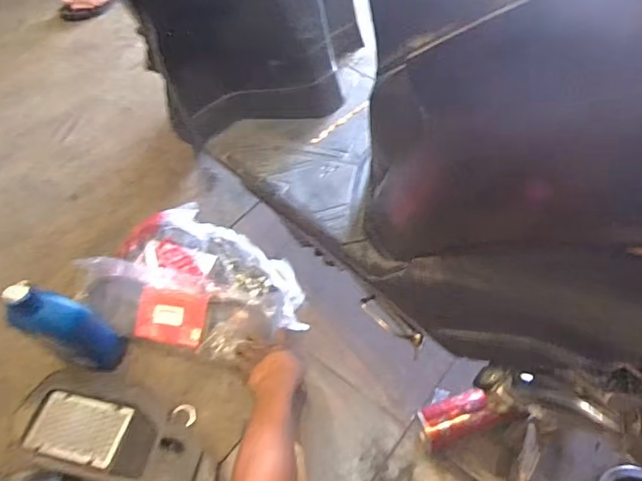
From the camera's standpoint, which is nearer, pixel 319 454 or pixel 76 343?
pixel 319 454

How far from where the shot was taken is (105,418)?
0.86 m

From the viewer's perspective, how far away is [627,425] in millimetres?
543

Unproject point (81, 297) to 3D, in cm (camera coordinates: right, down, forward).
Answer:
(-44.2, 10.6, 97.9)

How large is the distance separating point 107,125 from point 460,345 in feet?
4.16

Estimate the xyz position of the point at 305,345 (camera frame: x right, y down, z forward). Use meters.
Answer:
(-0.025, 0.189, 0.904)

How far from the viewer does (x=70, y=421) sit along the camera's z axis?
85.9 cm

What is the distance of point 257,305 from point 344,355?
7.22 inches

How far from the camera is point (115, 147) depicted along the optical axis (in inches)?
54.12

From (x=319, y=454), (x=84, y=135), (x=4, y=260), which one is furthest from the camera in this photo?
(x=84, y=135)

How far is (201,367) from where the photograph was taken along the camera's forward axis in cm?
90.3

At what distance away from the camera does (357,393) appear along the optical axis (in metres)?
0.88

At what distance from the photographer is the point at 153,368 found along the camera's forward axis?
908 millimetres

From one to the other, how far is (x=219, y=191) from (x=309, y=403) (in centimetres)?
54.5

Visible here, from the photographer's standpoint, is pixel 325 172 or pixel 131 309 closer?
pixel 325 172

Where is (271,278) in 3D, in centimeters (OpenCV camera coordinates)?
(-9.0, 7.3, 96.7)

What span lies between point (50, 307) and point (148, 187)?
1.622ft

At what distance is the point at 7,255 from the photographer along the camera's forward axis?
1.14 metres

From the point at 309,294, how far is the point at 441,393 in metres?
0.30

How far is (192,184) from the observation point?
47.33 inches

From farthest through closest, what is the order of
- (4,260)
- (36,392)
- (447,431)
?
(4,260) → (36,392) → (447,431)

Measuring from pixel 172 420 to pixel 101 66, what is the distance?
1150mm

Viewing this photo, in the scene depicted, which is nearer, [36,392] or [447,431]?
[447,431]
